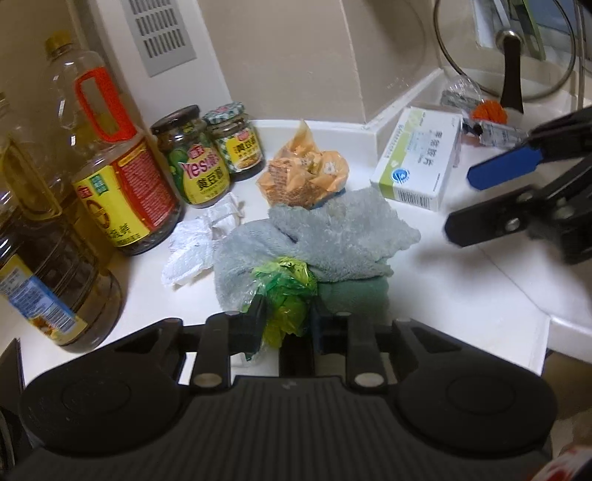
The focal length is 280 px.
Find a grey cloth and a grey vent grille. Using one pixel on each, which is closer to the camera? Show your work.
Grey cloth: pixel (346, 239), depth ~ 17.1 cm
Grey vent grille: pixel (157, 25), depth ~ 25.6 cm
Compare the depths: 17.1 < 25.6
Closer: grey cloth
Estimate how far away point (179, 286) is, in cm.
24.6
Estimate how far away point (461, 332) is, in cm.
14.7
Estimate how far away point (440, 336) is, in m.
0.076
